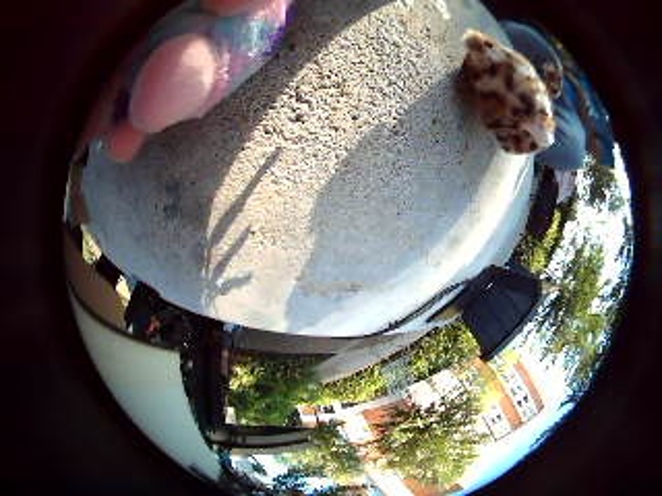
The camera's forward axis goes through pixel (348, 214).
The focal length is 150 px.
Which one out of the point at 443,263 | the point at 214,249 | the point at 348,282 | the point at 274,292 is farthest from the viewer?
the point at 443,263

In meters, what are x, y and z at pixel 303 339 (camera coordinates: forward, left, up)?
(1.288, 0.415, -1.086)

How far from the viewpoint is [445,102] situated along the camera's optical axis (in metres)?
0.075

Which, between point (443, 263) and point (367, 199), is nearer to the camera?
point (367, 199)

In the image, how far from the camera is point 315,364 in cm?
184.3

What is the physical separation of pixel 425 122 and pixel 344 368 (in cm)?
400.9

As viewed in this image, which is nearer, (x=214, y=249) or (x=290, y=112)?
(x=290, y=112)

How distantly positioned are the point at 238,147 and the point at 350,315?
21.5cm

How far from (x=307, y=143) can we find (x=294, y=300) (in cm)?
13.7

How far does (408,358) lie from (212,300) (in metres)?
5.249

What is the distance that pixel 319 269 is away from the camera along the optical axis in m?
0.125

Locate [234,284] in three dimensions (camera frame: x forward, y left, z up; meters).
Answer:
(0.108, 0.092, -0.046)

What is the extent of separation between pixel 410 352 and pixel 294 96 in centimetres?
534.3

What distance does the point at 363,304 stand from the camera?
0.612 ft

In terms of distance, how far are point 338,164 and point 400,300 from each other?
217 mm

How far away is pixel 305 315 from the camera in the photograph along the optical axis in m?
0.163

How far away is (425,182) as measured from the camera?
0.107 m

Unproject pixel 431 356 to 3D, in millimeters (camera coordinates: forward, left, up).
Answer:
(3117, -2359, -3516)

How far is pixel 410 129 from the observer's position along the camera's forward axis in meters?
0.081

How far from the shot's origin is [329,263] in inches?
4.89

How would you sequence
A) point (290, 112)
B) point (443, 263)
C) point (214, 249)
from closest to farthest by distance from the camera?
point (290, 112) → point (214, 249) → point (443, 263)

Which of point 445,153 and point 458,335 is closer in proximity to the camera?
point 445,153

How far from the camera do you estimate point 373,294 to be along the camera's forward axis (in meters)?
0.178
